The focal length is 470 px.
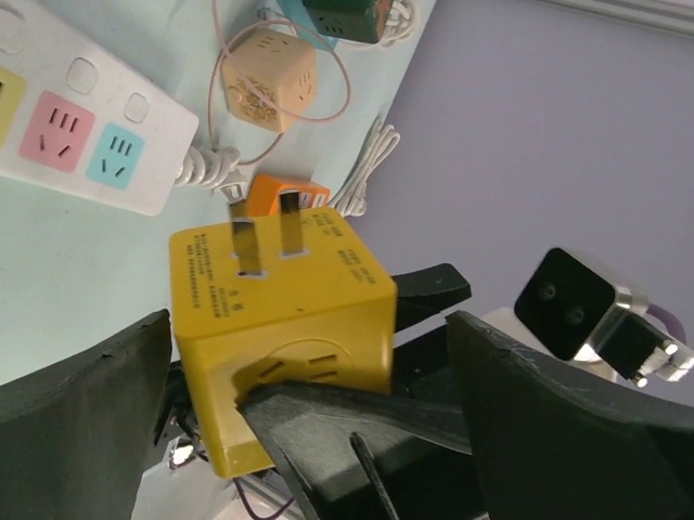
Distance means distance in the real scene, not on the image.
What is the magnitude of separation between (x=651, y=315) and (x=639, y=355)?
0.020 m

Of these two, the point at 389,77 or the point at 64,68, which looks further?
the point at 389,77

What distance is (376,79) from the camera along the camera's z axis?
71.2 cm

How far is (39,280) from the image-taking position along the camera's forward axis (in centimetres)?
28.3

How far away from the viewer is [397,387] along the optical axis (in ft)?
0.673

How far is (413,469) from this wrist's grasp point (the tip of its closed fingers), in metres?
0.061

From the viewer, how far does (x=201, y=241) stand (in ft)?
0.455

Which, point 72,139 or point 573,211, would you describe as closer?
point 72,139

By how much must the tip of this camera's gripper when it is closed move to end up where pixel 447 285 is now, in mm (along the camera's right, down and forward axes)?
(60, -7, 79)

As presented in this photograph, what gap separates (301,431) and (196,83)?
0.300 m

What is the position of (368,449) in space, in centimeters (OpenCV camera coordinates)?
(0.6, 5.7, 14.1)

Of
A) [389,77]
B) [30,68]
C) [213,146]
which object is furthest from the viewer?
[389,77]

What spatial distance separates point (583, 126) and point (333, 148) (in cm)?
43.6

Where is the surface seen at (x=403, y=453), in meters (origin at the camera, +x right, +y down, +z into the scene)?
(0.018, 0.061, 0.149)

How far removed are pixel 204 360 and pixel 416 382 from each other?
0.115m

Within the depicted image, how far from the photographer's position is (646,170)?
77.3 centimetres

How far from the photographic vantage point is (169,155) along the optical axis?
30.4 cm

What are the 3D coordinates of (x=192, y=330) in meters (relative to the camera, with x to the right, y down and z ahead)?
(-0.038, 0.017, 0.111)

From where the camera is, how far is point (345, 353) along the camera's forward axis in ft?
0.427

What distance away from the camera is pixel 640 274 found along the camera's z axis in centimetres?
77.0

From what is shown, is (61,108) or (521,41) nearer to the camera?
(61,108)

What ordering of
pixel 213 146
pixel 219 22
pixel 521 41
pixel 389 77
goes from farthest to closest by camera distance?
pixel 521 41 > pixel 389 77 > pixel 213 146 > pixel 219 22

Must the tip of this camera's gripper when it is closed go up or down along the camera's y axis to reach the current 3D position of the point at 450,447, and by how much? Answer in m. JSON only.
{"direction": "down", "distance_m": 0.037}

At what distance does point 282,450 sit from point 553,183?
31.03 inches

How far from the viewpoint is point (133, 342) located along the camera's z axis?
0.111 m

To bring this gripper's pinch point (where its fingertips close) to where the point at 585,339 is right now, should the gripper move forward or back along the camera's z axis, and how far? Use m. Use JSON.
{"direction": "forward", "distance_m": 0.064}

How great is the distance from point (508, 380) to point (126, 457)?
3.49 inches
